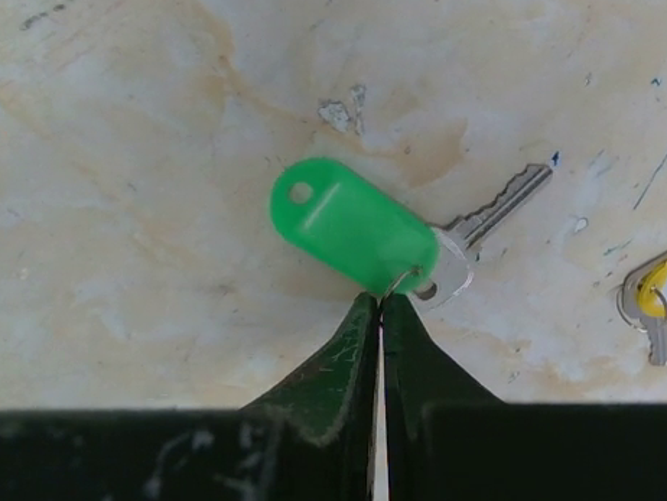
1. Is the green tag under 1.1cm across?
no
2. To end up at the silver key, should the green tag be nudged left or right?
right
